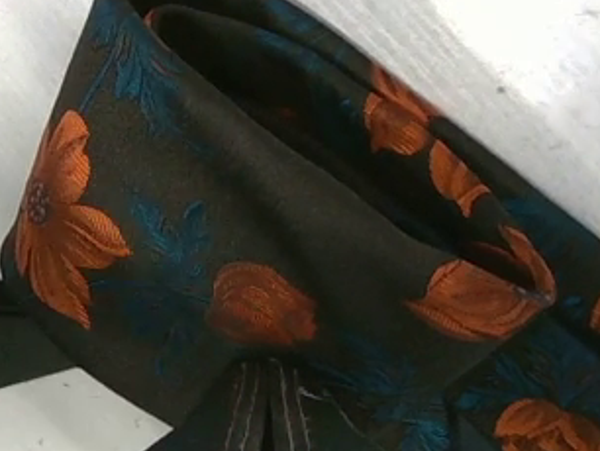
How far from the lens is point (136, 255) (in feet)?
0.45

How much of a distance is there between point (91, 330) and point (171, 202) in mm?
34

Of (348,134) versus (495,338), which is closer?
(495,338)

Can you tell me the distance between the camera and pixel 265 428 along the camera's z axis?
0.11 metres

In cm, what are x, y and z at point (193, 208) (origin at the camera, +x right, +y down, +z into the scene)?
(-1.8, -0.3, 13.1)

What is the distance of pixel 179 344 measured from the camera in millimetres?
142

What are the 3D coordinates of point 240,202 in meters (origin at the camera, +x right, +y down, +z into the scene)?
(-0.010, -0.004, 0.129)

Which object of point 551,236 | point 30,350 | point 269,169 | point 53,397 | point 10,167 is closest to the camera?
point 269,169

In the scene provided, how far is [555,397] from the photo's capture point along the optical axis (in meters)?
0.15

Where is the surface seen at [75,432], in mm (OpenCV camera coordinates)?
(-75, 69, 253)

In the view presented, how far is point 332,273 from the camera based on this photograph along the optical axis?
5.07 inches

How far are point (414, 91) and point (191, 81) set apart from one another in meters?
0.05

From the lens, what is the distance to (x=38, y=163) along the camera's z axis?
0.473 feet

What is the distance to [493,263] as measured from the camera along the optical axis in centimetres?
14.7

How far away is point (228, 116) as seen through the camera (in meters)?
0.13

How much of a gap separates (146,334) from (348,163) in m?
0.05

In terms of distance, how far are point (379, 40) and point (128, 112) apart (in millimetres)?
56

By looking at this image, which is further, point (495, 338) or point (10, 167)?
point (10, 167)

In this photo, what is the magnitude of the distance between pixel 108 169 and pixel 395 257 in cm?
5.2

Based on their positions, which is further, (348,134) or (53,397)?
(53,397)

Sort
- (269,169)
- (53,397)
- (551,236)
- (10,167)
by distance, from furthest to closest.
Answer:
(53,397), (10,167), (551,236), (269,169)

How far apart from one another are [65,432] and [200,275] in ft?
0.49

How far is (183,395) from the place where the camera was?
146mm
